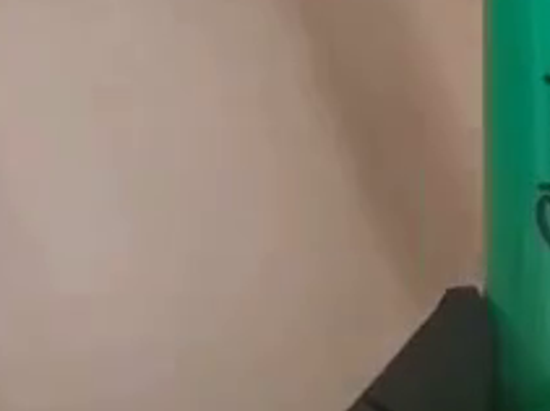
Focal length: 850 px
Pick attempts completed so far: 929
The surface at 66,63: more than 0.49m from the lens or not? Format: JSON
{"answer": false}
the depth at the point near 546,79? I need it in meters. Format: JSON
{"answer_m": 0.097}
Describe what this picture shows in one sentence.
A close, blurry view of a plain beige-pink surface with a soft shadow, a green object with black markings along the right edge, and a dark angular piece at the lower right that is probably part of the gripper.
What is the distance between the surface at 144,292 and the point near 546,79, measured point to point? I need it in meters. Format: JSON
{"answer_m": 0.130}
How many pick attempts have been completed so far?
929 pick attempts
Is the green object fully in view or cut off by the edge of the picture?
It is cut off by the right edge of the picture.
